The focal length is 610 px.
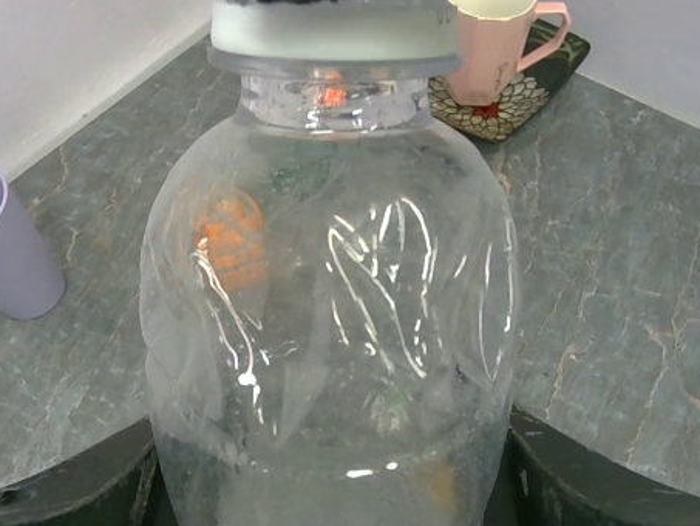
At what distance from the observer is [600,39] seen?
2.247ft

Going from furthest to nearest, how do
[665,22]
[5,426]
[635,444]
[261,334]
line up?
[665,22] → [5,426] → [635,444] → [261,334]

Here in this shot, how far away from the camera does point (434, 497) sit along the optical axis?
86mm

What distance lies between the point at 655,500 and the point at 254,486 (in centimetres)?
5.2

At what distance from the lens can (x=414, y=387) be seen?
83 mm

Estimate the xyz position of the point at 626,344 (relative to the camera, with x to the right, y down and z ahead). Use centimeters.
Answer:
(23.2, 6.8, 50.2)

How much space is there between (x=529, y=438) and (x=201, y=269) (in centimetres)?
5.9

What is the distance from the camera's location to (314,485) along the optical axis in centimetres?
8.1

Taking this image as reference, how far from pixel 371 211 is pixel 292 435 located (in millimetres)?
32

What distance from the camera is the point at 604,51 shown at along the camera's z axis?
68.2 cm

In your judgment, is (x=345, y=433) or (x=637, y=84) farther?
(x=637, y=84)

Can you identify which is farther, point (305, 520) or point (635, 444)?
point (635, 444)

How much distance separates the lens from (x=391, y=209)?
0.084 meters

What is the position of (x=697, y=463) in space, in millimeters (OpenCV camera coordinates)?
(264, 152, 445)

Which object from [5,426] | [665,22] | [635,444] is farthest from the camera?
[665,22]

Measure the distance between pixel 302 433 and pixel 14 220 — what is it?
463 mm

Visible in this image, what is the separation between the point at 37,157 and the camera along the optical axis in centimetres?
65.3

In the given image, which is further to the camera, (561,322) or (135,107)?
(135,107)

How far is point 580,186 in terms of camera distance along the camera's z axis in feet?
1.951

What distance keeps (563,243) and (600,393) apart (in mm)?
146

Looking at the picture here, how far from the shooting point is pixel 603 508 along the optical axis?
6.8cm

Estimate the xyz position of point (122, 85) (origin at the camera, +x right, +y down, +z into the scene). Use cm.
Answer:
(-26.0, -20.2, 70.6)
